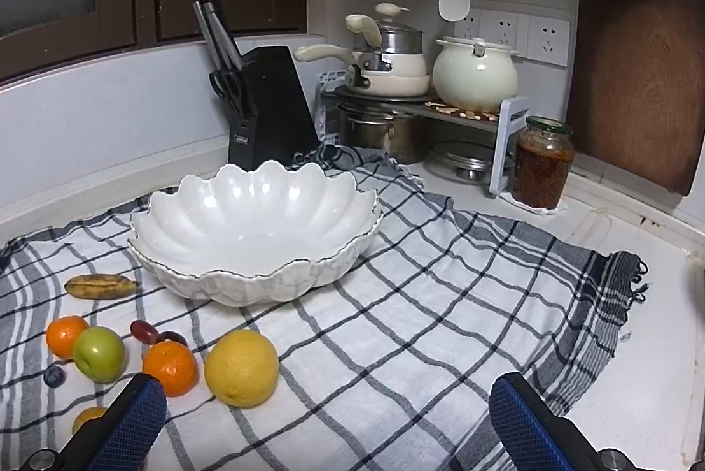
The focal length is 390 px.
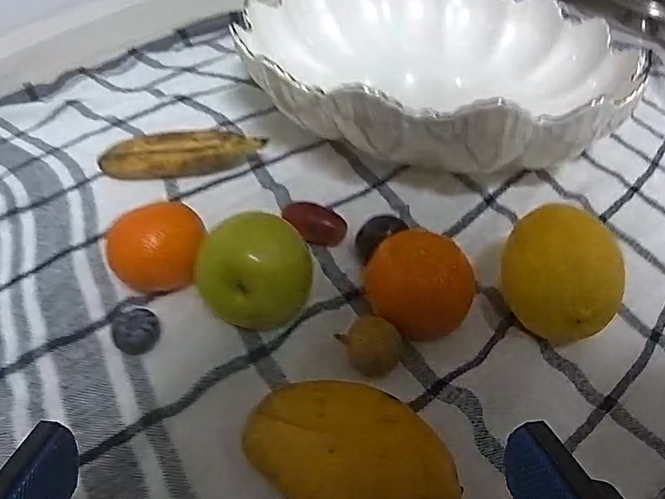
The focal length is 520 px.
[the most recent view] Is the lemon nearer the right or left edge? right
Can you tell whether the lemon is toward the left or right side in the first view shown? left
